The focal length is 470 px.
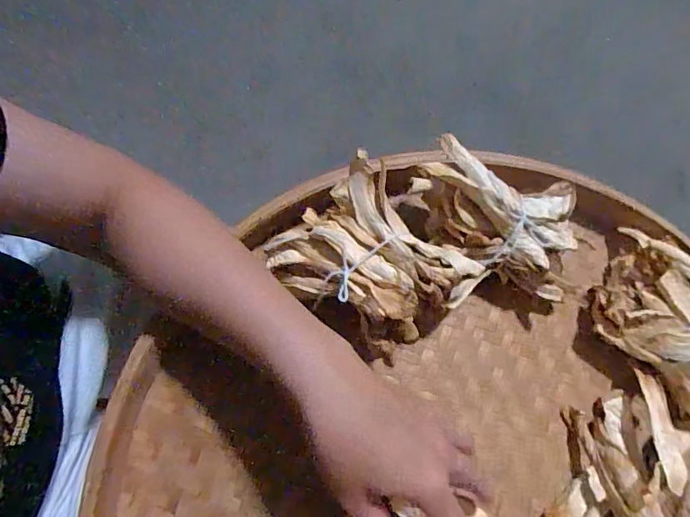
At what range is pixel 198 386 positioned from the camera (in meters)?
0.379

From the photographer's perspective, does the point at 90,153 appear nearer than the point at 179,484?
Yes

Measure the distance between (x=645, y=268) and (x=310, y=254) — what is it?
28.4cm

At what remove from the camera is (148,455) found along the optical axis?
37.4 cm

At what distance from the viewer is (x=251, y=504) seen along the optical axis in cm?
36.7

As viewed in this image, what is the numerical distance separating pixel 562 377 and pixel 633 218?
171 mm

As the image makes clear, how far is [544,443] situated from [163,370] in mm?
320

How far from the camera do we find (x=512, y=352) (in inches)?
16.52

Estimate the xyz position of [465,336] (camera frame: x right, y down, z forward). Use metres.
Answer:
(0.107, 0.069, 0.419)

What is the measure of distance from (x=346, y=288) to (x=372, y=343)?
47mm

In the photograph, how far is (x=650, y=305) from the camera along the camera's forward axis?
1.268ft

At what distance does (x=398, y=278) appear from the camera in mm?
351

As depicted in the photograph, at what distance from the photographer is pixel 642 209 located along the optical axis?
1.476 feet

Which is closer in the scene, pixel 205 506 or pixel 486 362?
pixel 205 506

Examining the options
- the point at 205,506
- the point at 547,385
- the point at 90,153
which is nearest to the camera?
the point at 90,153

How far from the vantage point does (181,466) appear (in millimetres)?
375

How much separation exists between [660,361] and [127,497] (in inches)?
17.44

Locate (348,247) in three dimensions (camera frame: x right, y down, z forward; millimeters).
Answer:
(3, -9, 360)

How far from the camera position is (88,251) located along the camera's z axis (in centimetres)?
31.1

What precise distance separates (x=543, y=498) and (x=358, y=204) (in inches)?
10.94

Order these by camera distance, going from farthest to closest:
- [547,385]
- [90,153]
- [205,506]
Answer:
[547,385], [205,506], [90,153]

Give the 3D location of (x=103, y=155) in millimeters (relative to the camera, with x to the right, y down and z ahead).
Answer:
(-167, -71, 326)

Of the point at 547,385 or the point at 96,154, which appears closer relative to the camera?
the point at 96,154
